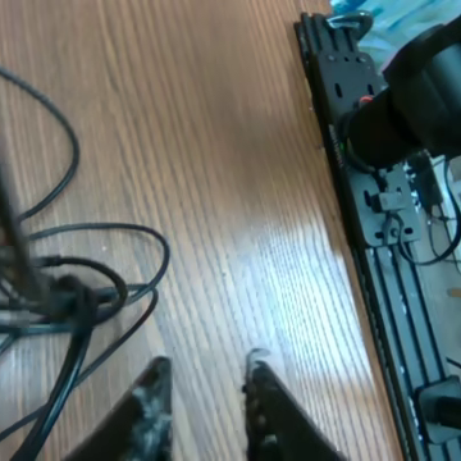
> Would turning the camera to the left make the black rail located at [368, 256] drift toward the edge of the frame?
yes
> To find the black rail located at [368, 256] in a copy of this photo rotated 180 degrees, should you look on the right or left?
left
> For the knot located at [72, 302] to be kept by the crop, which half of the frame should be trimmed off, right or left?
right
